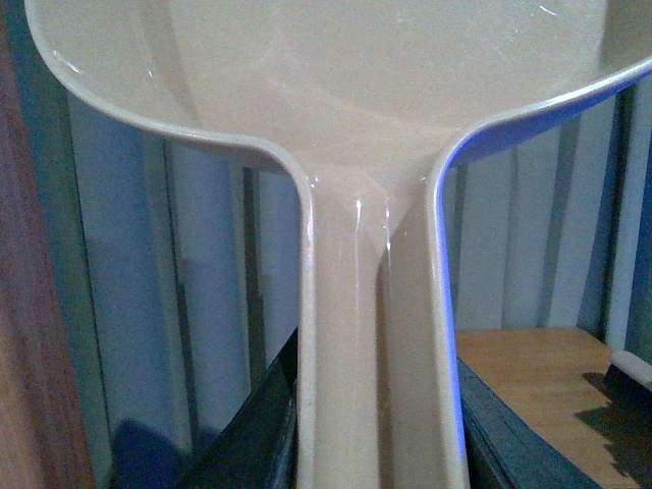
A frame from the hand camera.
**Which one is closer up, the spot at 287,419 or the spot at 536,22?**
Closer: the spot at 287,419

**Which one is closer up, the spot at 352,387 or the spot at 373,115?**
Closer: the spot at 352,387

**Which one is closer up, the spot at 465,112 or the spot at 446,351?**
Closer: the spot at 446,351

**Camera distance of the spot at 379,138?**
0.156 m or so.

